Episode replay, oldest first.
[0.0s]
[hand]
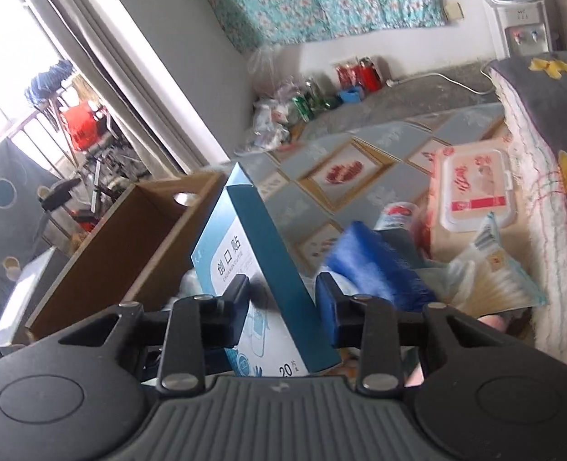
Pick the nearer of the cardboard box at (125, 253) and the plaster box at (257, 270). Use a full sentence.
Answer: Out of the cardboard box at (125, 253) and the plaster box at (257, 270), closest to the camera is the plaster box.
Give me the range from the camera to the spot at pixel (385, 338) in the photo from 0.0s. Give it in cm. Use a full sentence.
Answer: Looking through the camera, the spot at pixel (385, 338) in the photo from 0.0s is about 7.5 centimeters away.
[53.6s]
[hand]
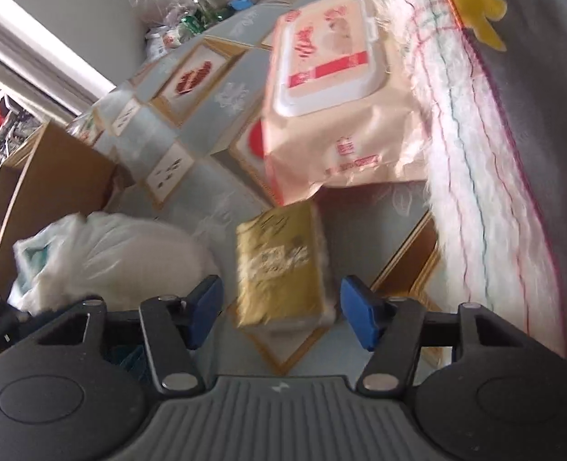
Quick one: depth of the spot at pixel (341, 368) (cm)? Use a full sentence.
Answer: In camera coordinates, the spot at pixel (341, 368) has a depth of 18.7 centimeters.
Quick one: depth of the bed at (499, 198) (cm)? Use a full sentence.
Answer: From the viewpoint of this photo, the bed at (499, 198) is 12.0 centimeters away.
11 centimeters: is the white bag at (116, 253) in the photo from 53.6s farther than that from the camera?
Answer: Yes.
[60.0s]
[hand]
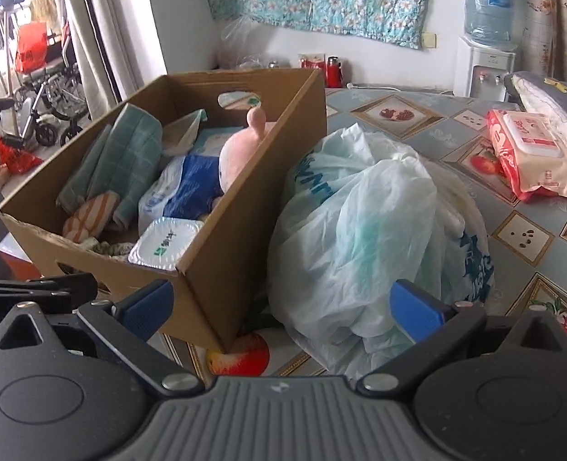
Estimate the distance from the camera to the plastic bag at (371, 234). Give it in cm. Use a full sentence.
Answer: From the viewpoint of this photo, the plastic bag at (371, 234) is 23.0 centimeters away.
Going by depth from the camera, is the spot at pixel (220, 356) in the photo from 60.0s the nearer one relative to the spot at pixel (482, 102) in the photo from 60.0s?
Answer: Yes.
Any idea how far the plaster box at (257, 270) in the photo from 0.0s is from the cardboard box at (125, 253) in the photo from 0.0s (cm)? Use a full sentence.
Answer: The 3D distance between the plaster box at (257, 270) in the photo from 0.0s and the cardboard box at (125, 253) in the photo from 0.0s comes to 62.4 centimeters.
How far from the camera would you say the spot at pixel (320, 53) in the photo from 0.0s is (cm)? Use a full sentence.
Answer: The depth of the spot at pixel (320, 53) in the photo from 0.0s is 176.9 centimeters.
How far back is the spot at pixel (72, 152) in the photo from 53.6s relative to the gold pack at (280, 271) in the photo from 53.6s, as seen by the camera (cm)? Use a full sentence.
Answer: Taking the gold pack at (280, 271) in the photo from 53.6s as the reference, the spot at pixel (72, 152) in the photo from 53.6s is farther away by 16.6 centimeters.
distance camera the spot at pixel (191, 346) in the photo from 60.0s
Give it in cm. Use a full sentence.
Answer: Measured from the camera, the spot at pixel (191, 346) in the photo from 60.0s is 30.3 centimeters away.
